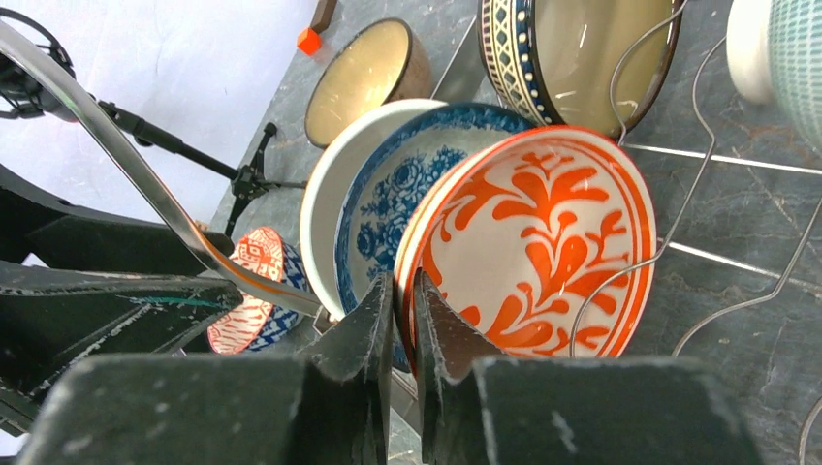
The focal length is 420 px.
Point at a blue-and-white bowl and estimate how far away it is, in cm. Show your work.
Pixel: (460, 128)
Edges: (335, 259), (487, 105)
Span in the image = √((487 - 335)² + (259 - 105)²) = 216 px
True span ≈ 8.8 cm
Distance = focal length · true span / span in the image = 420 · 8.8 / 216 = 17.1 cm
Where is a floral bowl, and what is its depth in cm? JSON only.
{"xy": [546, 194], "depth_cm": 16.9}
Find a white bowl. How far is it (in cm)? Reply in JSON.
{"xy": [358, 140], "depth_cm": 17.7}
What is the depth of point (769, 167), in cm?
19.5
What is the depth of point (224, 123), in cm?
68.4
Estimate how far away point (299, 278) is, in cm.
35.3
